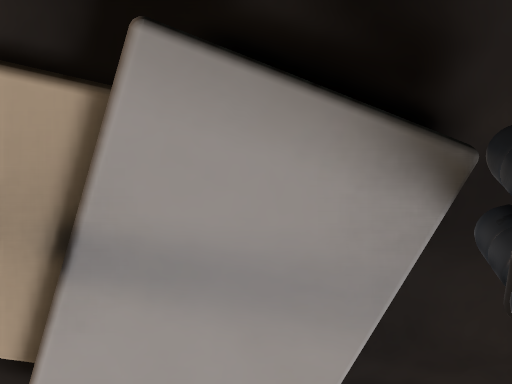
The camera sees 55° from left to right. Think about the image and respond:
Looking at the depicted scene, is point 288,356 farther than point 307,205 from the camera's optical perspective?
Yes

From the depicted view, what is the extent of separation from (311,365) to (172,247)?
0.064m

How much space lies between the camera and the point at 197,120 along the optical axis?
125mm

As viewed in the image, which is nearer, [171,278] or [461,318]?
[171,278]

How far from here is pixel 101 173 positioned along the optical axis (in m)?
0.129

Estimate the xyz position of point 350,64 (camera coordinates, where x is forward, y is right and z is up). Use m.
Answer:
(0.137, 0.027, 0.036)

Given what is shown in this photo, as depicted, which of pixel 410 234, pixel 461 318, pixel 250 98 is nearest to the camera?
pixel 250 98

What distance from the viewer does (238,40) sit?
13.2cm

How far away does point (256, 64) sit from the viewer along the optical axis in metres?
0.121

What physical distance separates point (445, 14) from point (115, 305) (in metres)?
0.126

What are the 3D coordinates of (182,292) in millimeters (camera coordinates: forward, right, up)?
(147, -22, -30)

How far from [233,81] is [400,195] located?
2.24 inches

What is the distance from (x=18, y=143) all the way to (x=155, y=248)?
4.7cm

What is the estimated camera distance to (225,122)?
0.125 meters

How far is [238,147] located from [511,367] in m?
0.147

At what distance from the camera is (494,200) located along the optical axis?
0.159 meters

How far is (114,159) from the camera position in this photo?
0.128m

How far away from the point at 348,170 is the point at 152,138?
2.09 inches

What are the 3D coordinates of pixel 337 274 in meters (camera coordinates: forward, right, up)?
(0.148, 0.025, -0.025)

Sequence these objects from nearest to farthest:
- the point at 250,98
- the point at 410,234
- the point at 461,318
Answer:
the point at 250,98, the point at 410,234, the point at 461,318

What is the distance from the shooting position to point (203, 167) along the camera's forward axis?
130 millimetres

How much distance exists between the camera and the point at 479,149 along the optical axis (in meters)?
0.151
